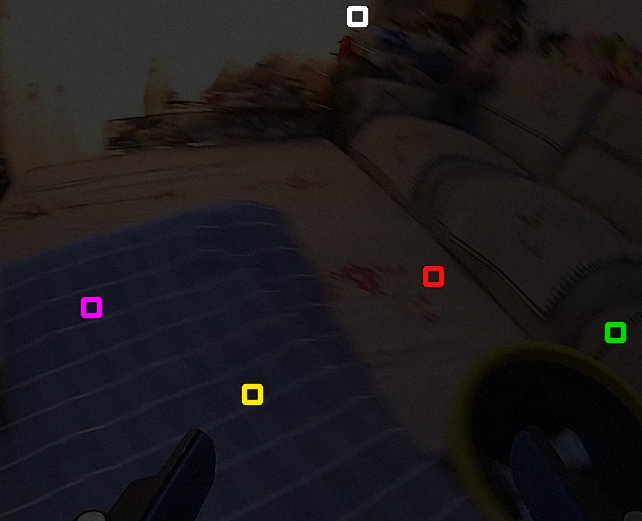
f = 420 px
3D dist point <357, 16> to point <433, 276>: 203.4 cm
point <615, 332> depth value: 79.3 cm
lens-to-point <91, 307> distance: 26.0 cm
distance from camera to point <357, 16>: 244.6 cm
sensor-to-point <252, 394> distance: 22.8 cm
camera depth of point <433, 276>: 131.2 cm
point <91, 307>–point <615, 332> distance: 100.6 cm
